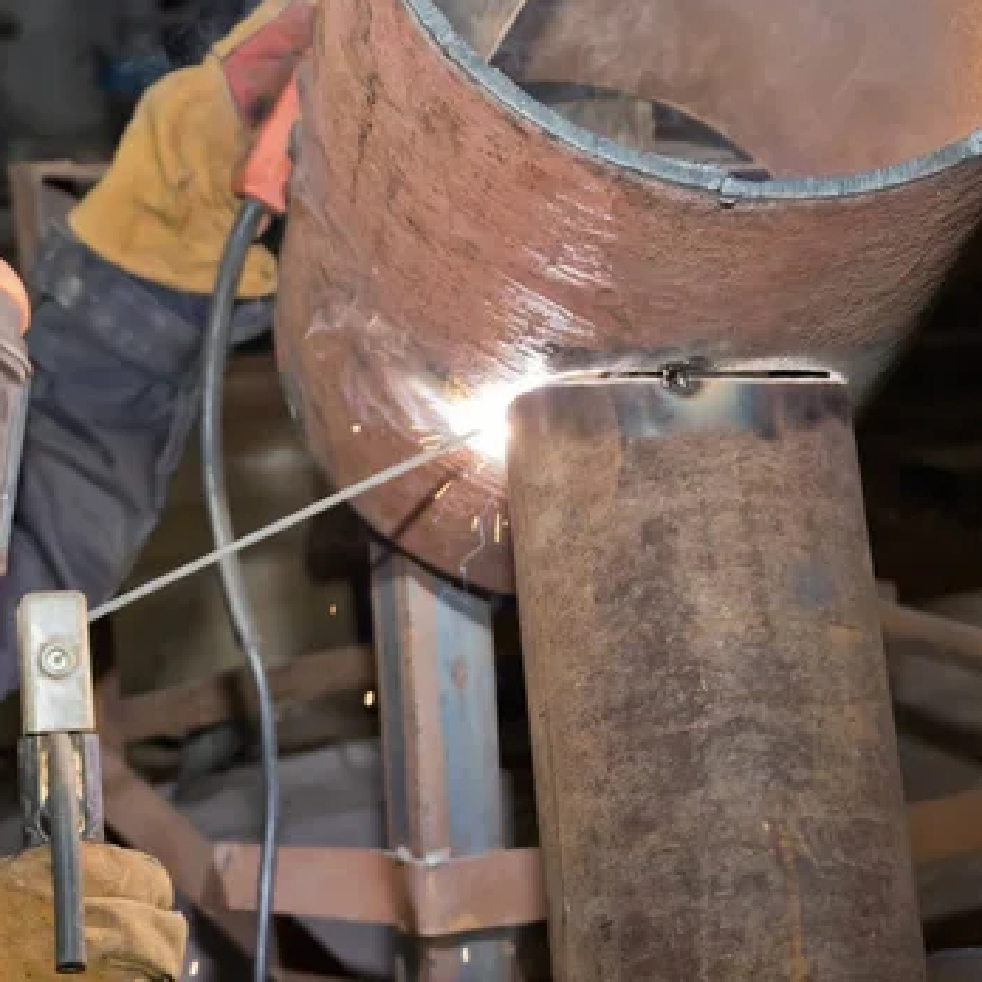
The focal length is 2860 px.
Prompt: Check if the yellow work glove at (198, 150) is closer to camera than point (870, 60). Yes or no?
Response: no

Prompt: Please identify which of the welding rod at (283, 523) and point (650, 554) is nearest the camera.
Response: The nearer one is point (650, 554).

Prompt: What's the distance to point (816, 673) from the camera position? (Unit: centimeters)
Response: 113.0 centimeters.

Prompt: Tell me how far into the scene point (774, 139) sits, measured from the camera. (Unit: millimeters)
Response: The depth is 1428 millimeters.

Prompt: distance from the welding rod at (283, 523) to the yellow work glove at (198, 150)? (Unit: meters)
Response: That's roughly 0.290 meters.

